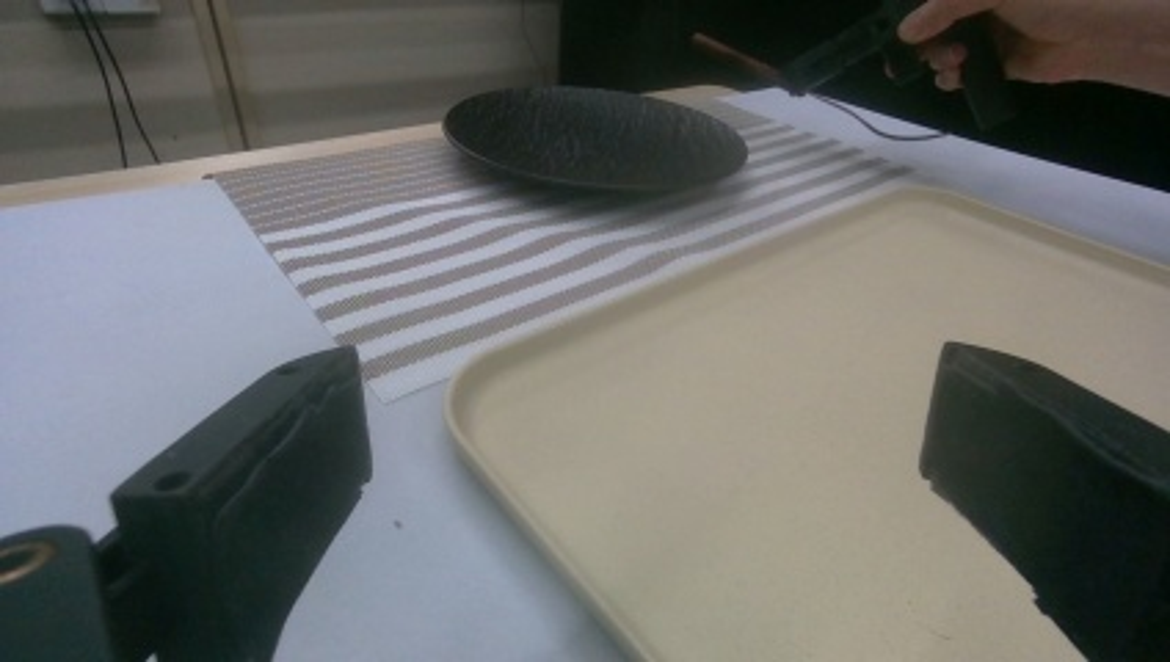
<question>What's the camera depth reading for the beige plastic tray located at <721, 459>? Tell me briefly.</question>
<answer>About 0.204 m.</answer>
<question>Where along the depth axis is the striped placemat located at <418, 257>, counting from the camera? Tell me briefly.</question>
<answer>Depth: 0.301 m.</answer>
